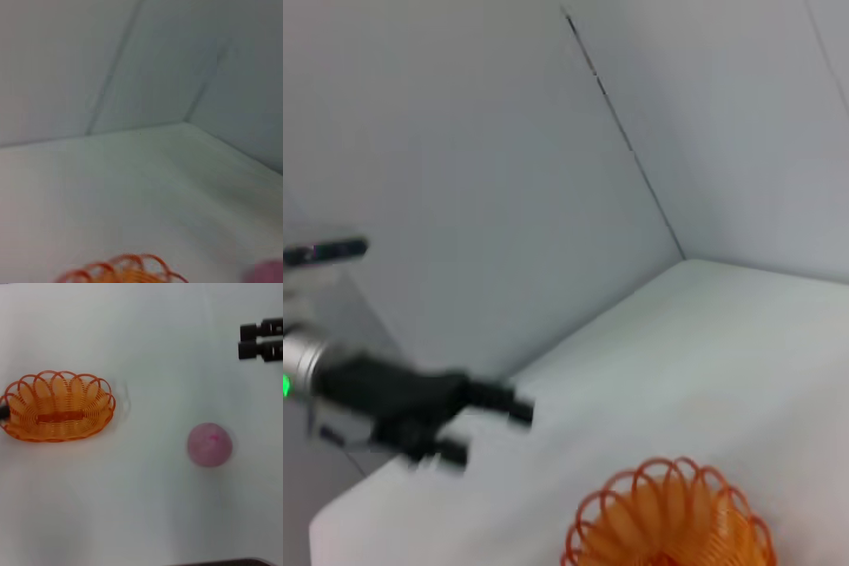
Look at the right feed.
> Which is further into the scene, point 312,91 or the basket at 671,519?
Farther: point 312,91
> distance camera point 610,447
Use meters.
Looks like 0.67 m.
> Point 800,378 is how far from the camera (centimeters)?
Maybe 62 cm.
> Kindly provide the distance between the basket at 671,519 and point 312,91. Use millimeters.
Straight line: 586 mm.
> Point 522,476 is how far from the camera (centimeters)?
The camera is 71 cm from point 522,476.
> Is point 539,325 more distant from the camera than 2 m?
No
